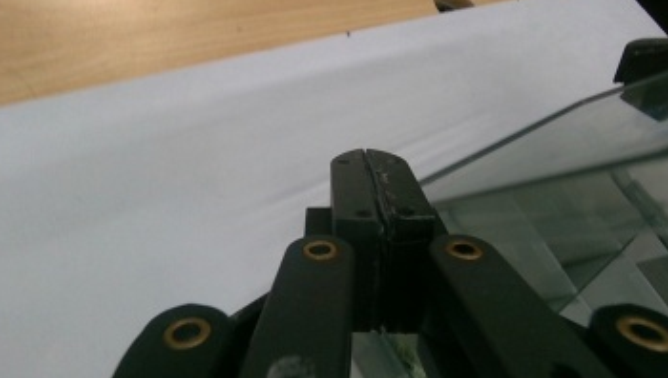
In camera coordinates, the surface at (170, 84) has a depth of 8.1 inches.
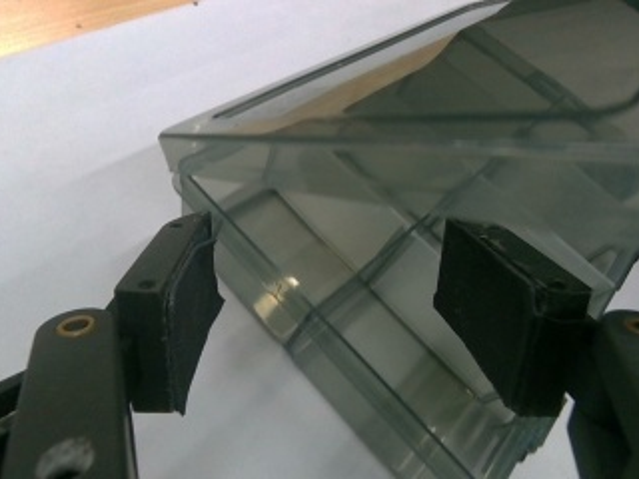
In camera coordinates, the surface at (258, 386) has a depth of 5.9 inches.
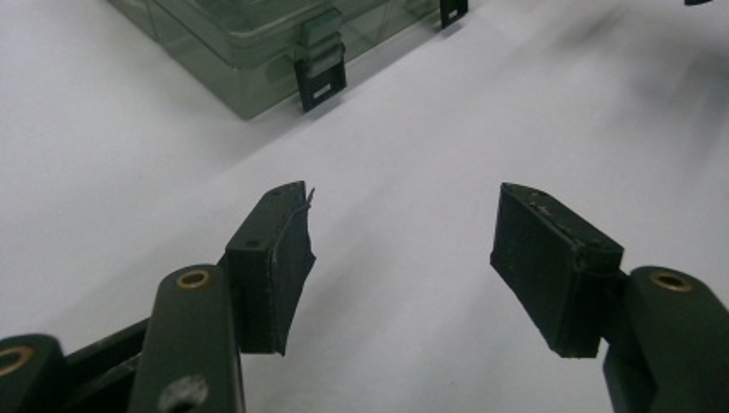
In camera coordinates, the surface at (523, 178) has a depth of 7.5 inches.
